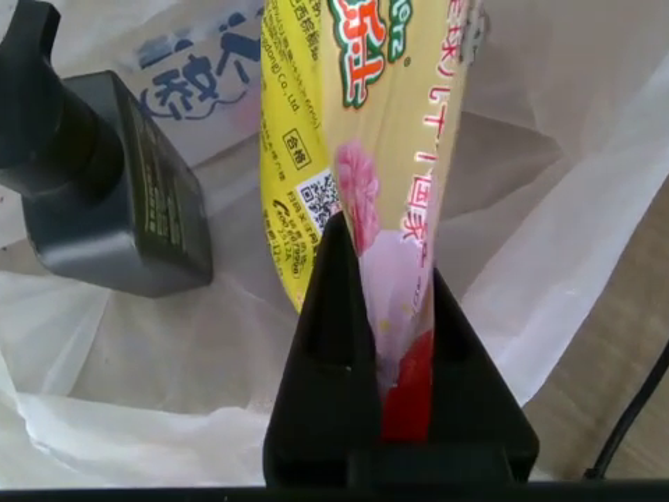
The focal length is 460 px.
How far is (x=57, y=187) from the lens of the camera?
12.5 cm

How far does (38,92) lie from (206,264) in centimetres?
10.8

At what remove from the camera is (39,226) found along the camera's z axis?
13.8 cm

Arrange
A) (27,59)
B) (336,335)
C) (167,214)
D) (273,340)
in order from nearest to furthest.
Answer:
(336,335)
(27,59)
(167,214)
(273,340)

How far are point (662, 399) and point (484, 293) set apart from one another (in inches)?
4.09

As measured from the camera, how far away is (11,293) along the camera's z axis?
0.21 metres

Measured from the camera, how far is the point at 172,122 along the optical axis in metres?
0.22

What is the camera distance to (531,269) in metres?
0.24

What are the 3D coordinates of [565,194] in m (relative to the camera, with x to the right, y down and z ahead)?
(0.125, -0.031, 0.247)

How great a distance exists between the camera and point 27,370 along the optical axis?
0.681 ft

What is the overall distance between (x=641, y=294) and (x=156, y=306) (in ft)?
0.82

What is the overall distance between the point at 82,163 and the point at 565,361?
0.766 ft

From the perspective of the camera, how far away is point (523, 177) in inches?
9.84

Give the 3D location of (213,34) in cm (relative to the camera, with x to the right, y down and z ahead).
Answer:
(-5.6, -10.0, 20.6)

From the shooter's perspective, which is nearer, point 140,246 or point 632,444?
point 140,246

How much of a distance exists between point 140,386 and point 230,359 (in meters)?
0.04

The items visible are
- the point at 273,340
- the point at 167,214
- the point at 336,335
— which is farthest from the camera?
the point at 273,340

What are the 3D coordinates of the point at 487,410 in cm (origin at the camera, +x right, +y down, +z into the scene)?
(2.4, 2.6, 7.3)

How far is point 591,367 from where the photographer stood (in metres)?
0.23

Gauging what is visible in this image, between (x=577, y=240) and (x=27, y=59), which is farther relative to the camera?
(x=577, y=240)

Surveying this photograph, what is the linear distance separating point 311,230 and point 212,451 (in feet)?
0.44

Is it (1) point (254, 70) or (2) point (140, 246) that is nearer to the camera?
(2) point (140, 246)

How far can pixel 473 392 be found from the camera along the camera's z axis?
7.5 centimetres
